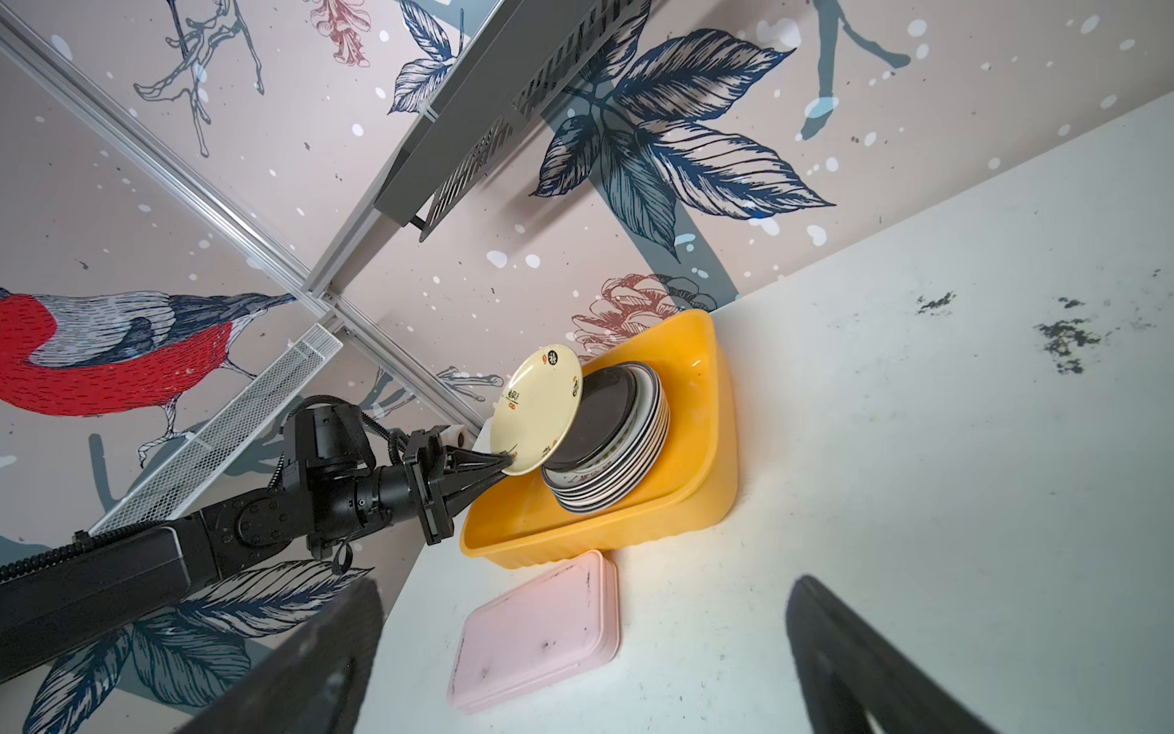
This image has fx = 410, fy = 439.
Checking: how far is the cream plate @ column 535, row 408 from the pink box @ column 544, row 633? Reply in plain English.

distance from the cream plate @ column 535, row 408 to the pink box @ column 544, row 633 is roughly 0.221 meters

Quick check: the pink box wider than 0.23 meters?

no

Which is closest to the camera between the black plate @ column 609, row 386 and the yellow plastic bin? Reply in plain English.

Looking at the black plate @ column 609, row 386 and the yellow plastic bin, what sits nearer the lens is the yellow plastic bin.

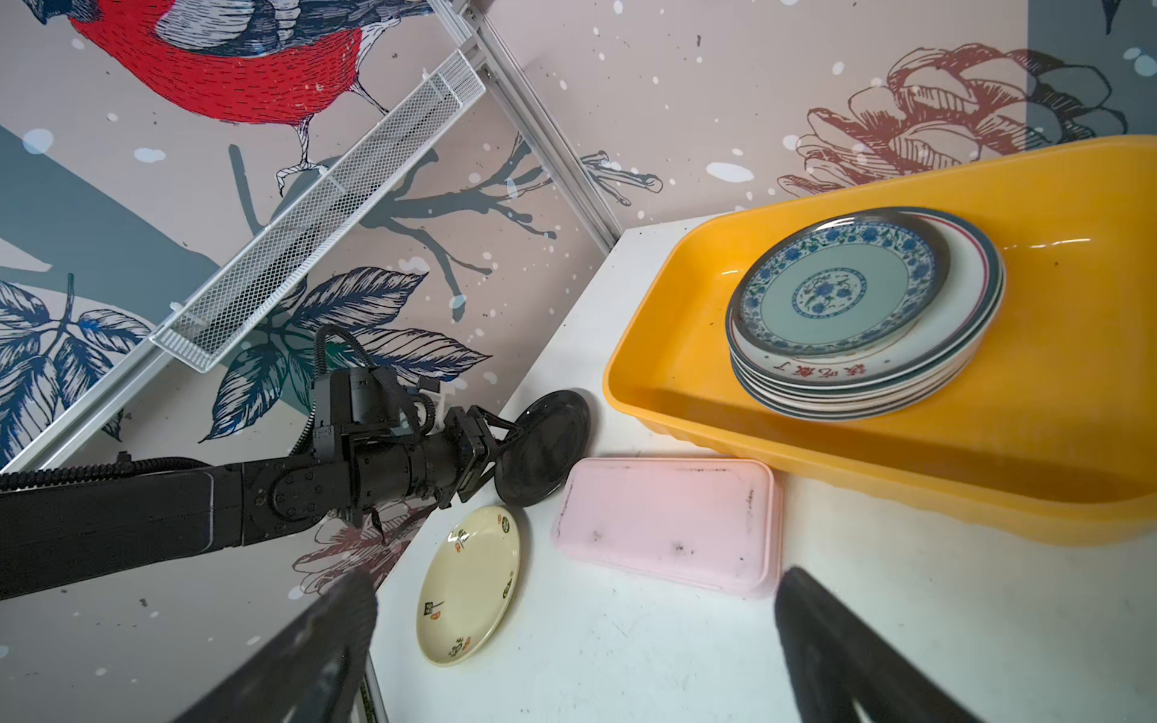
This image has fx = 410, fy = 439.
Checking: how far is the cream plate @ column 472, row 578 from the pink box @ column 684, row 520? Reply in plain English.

distance from the cream plate @ column 472, row 578 to the pink box @ column 684, row 520 is roughly 0.271 meters

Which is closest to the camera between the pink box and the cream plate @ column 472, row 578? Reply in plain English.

Looking at the pink box and the cream plate @ column 472, row 578, what sits nearer the lens is the pink box.

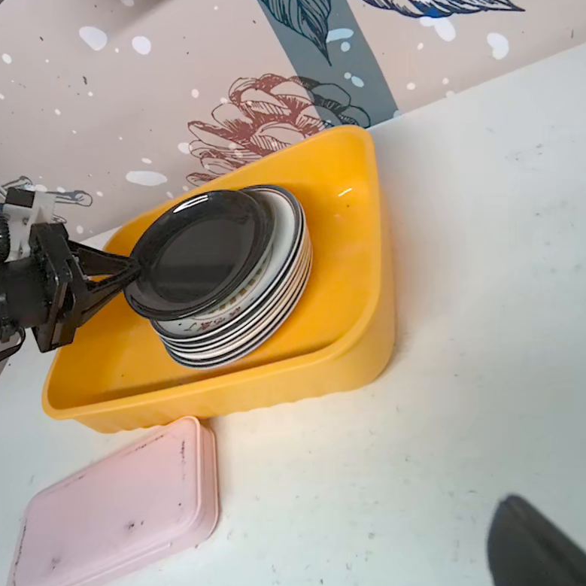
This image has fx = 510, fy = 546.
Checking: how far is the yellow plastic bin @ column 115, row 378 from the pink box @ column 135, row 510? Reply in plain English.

distance from the yellow plastic bin @ column 115, row 378 to the pink box @ column 135, row 510 is roughly 0.179 meters

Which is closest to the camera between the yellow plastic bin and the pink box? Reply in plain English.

Looking at the yellow plastic bin and the pink box, what sits nearer the lens is the pink box.

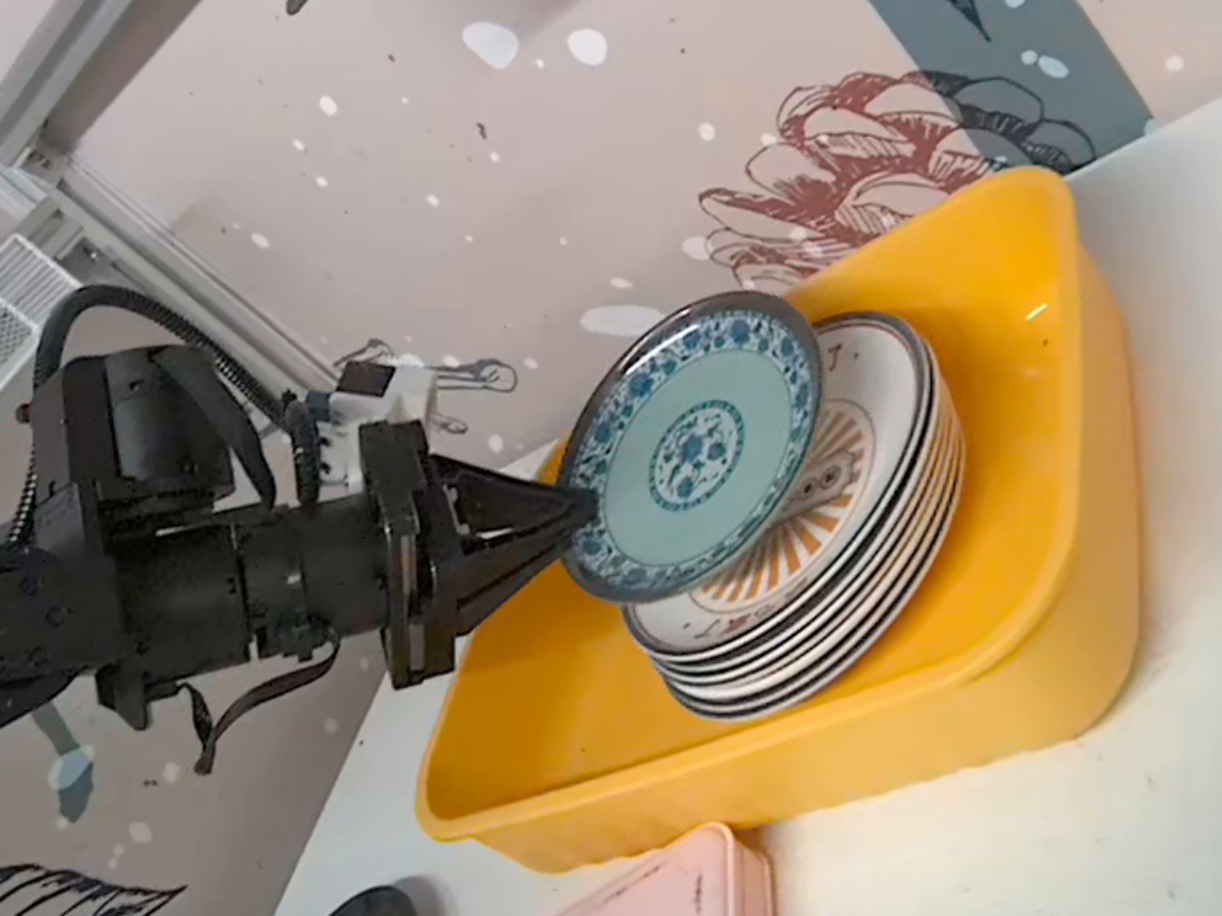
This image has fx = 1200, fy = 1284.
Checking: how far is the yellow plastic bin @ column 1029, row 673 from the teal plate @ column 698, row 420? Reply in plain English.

distance from the yellow plastic bin @ column 1029, row 673 to the teal plate @ column 698, row 420 is roughly 0.229 meters

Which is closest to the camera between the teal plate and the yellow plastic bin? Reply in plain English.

Looking at the teal plate and the yellow plastic bin, what sits nearer the lens is the yellow plastic bin.

